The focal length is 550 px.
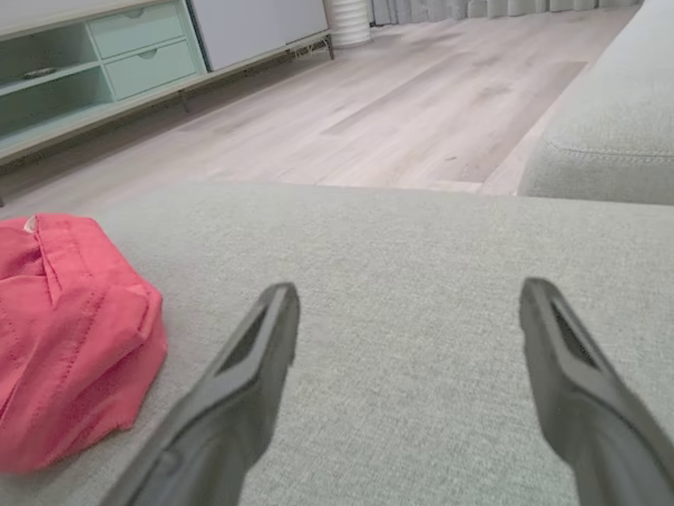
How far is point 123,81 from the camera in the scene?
2.15m

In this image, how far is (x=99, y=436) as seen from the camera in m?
0.25

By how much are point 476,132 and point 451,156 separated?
206 millimetres

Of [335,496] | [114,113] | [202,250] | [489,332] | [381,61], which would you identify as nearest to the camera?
[335,496]

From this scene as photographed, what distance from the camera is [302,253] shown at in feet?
1.22

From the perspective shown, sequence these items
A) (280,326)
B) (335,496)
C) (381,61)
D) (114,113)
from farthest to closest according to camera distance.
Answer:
(381,61) > (114,113) > (335,496) > (280,326)

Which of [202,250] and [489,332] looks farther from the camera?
[202,250]

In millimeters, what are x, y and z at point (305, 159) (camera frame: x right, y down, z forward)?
(-95, -288, 1727)

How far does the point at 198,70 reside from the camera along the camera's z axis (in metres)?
2.42

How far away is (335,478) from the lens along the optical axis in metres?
0.20

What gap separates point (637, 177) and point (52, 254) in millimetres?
498

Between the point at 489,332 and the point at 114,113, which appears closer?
the point at 489,332

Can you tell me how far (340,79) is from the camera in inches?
104.25

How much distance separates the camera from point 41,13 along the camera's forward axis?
7.344 ft

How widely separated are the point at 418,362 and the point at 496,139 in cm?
141.9

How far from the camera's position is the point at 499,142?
1526mm

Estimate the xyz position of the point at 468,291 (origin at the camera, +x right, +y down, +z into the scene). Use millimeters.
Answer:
(69, 20, 284)

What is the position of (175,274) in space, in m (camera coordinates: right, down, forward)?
(-0.107, 0.015, 0.382)

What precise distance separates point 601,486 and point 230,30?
268.1cm

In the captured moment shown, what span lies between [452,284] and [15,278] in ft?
0.76

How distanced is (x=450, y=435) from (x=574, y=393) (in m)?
0.14

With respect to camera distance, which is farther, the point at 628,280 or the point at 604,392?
the point at 628,280

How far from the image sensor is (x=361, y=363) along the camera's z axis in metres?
0.25
